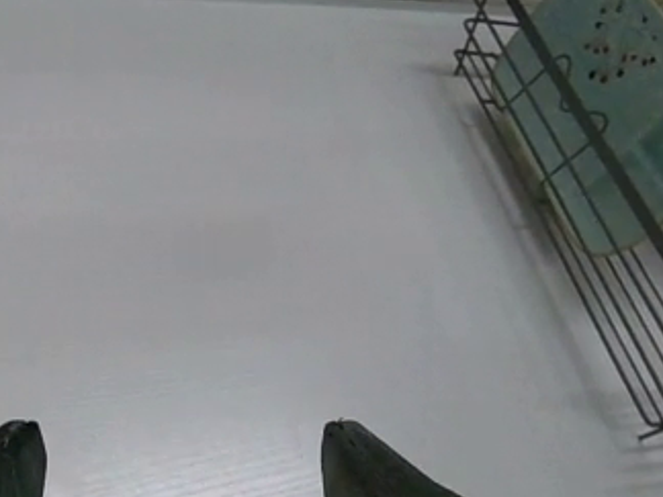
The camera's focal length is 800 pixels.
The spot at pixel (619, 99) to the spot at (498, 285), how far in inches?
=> About 6.0 inches.
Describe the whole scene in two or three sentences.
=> A dark wire rack stands at the right edge of a plain, pale surface, with a pale blue-green item with small dark speckles inside it. Two dark gripper fingertips show at the bottom edge, and most of the surface between them and the rack is empty.
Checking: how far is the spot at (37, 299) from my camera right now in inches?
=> About 17.6 inches.
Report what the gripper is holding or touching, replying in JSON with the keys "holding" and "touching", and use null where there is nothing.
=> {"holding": null, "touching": null}
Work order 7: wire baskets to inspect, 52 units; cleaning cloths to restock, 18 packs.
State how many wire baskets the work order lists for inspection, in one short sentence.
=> The work order lists 52 units for inspection.
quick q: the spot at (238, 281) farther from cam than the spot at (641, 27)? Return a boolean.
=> False
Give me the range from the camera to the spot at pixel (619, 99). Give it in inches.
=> About 24.0 inches.
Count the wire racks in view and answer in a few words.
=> One wire rack.
